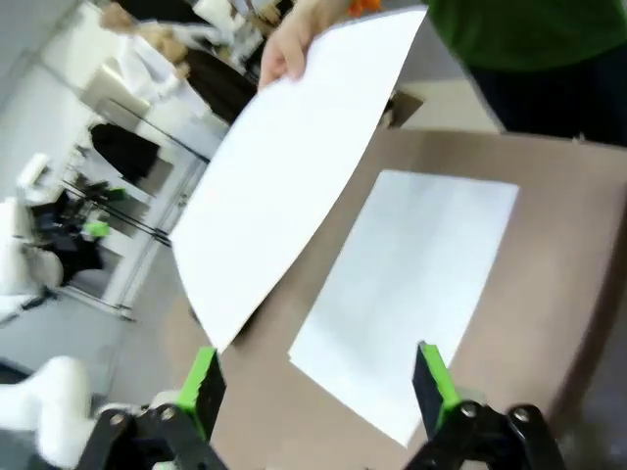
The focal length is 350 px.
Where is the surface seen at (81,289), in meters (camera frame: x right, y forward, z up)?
(-3.037, 3.870, -0.559)

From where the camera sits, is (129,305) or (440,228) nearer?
(440,228)

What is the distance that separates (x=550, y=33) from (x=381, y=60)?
1.034 feet

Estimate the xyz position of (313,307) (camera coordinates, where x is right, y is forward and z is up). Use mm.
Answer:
(-4, 484, -85)

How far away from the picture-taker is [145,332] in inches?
138.91

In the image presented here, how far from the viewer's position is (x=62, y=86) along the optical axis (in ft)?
9.874

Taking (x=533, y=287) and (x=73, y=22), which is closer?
(x=533, y=287)

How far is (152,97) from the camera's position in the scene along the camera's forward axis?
68.29 inches

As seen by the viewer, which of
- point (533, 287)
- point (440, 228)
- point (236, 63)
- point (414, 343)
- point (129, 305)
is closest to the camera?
point (533, 287)

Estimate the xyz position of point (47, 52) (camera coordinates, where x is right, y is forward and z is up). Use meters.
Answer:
(-3.100, 2.760, 2.242)

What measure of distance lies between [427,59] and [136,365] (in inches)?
155.23

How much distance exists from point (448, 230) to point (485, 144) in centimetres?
12.6

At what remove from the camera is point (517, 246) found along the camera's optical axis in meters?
0.315

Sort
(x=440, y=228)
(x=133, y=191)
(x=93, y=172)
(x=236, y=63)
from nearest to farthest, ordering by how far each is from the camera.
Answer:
(x=440, y=228)
(x=236, y=63)
(x=93, y=172)
(x=133, y=191)

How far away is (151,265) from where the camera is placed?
4.284m

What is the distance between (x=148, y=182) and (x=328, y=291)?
4.165 m

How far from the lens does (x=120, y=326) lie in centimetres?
413.8

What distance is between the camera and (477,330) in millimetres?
309

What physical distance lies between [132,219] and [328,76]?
14.297 feet

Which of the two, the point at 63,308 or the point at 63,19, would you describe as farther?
the point at 63,308

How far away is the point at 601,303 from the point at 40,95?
4.651 m

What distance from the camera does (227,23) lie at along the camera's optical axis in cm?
227.2

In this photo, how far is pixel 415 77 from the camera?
2024 mm
